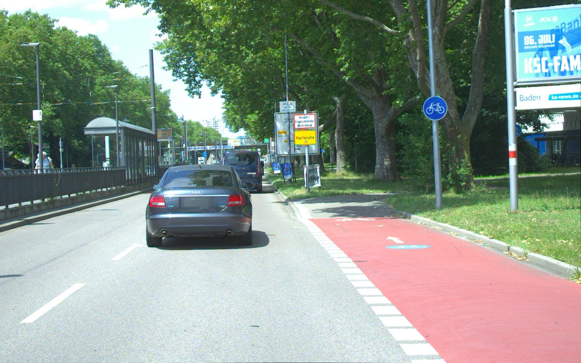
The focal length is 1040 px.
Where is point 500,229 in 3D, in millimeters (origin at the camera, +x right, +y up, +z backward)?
(3882, -946, -19023)

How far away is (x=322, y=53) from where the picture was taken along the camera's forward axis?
50.8 m

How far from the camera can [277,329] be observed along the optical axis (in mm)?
9184

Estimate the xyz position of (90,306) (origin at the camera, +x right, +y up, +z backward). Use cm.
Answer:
(-205, -132, -1072)

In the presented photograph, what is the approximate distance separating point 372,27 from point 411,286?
25556mm

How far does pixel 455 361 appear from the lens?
7757mm

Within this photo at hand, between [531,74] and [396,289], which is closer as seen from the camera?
[396,289]

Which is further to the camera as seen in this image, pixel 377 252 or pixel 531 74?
pixel 531 74

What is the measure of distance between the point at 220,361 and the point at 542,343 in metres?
2.65

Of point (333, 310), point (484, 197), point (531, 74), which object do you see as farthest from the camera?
point (484, 197)

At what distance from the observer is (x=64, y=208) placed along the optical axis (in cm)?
3008

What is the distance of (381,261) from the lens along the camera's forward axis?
49.5 feet

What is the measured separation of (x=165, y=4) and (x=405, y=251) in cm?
3754

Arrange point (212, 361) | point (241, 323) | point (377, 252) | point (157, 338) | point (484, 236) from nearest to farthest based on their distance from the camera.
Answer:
point (212, 361)
point (157, 338)
point (241, 323)
point (377, 252)
point (484, 236)

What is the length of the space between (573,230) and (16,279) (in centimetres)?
958

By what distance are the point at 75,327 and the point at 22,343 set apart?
77cm

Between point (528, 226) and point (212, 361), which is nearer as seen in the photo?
point (212, 361)

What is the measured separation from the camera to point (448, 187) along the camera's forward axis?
32237 mm

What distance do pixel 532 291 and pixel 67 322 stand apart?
522cm

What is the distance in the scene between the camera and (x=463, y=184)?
32325 millimetres

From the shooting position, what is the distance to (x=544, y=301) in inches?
430

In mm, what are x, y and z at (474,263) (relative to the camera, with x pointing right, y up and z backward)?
(2637, -1207, -14756)

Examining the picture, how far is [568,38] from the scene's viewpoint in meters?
21.4
